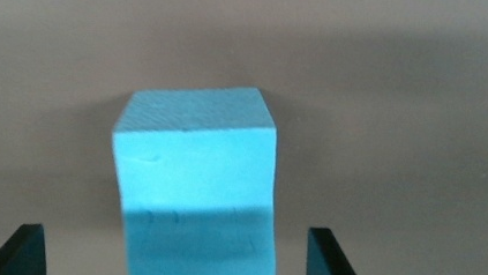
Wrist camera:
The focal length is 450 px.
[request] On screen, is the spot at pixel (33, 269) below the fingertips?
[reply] Yes.
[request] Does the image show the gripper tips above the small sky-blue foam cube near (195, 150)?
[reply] No.
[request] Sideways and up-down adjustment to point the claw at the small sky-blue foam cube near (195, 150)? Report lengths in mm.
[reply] Just 6 millimeters right and 33 millimeters up.
